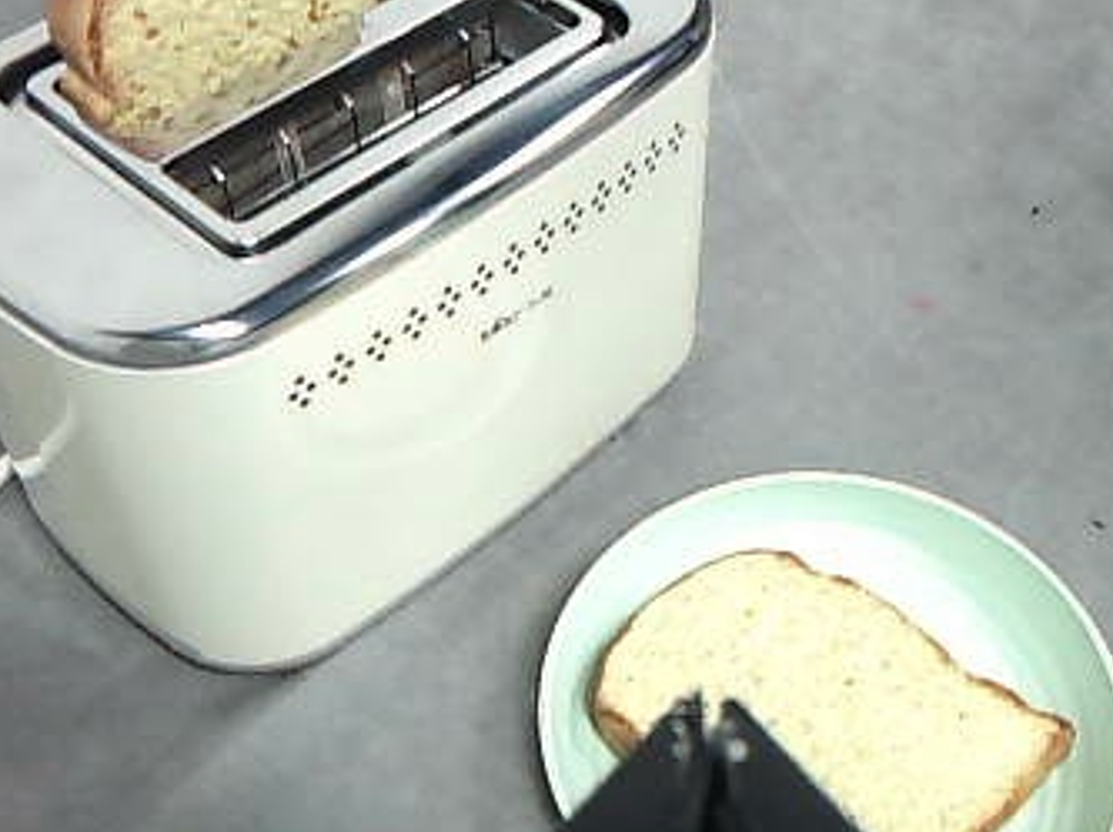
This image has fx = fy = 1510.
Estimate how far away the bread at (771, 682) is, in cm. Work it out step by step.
Actual size ≈ 14.9 cm
Opposite edges: (632, 620), (1028, 797)
Size in pixels = √((1028 − 632)² + (797 − 620)²) = 434 px
Depth = focal length × actual size ÷ size in pixels = 1510 × 14.9 ÷ 434 = 51.8 cm
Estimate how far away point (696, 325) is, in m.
0.660
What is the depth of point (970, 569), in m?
0.568
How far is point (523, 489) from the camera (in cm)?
56.4
